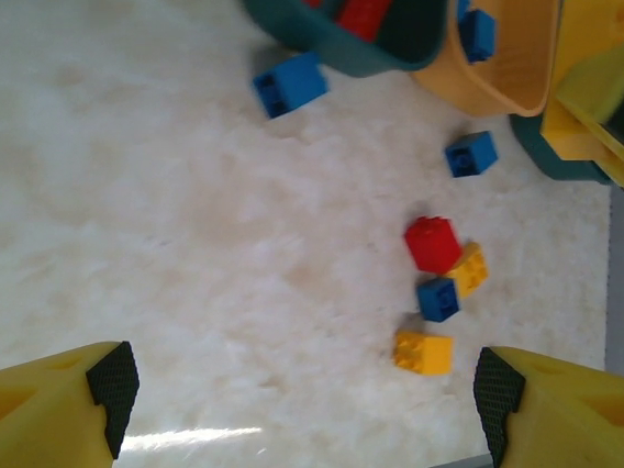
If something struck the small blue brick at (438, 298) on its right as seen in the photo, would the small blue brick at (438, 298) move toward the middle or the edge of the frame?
the middle
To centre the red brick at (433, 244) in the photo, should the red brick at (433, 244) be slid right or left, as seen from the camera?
left
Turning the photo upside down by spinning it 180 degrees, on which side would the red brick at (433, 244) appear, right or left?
left
